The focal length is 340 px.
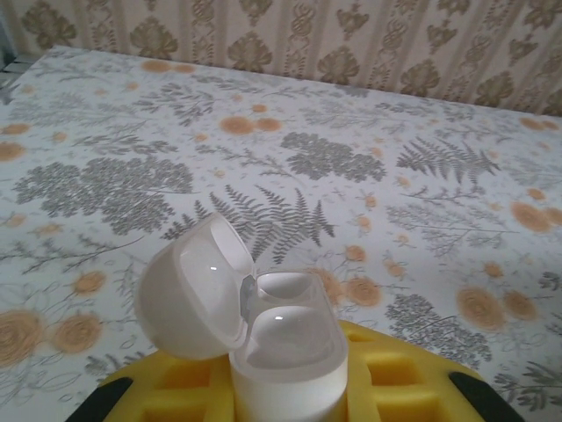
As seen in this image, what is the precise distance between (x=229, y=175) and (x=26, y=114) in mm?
242

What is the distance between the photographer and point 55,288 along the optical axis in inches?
9.78

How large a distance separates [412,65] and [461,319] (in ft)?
1.387

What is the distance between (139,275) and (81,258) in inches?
1.93

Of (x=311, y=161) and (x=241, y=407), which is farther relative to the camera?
(x=311, y=161)

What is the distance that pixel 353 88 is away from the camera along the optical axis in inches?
21.88

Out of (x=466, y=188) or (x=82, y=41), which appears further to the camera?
(x=82, y=41)

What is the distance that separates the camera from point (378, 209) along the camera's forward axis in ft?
1.195

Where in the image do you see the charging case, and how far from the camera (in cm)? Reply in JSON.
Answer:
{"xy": [288, 365], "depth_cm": 5.8}

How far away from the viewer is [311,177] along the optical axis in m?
0.383

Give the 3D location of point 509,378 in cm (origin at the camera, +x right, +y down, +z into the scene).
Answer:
(17.2, 12.7, 25.8)

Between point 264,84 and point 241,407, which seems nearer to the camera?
point 241,407

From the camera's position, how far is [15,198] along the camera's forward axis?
299mm

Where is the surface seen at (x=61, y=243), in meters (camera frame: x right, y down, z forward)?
(-0.180, 0.026, 0.275)

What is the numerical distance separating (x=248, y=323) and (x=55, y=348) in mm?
216

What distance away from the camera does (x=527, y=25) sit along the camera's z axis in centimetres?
51.5

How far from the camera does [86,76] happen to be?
1.484ft

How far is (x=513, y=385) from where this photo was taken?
0.834 ft
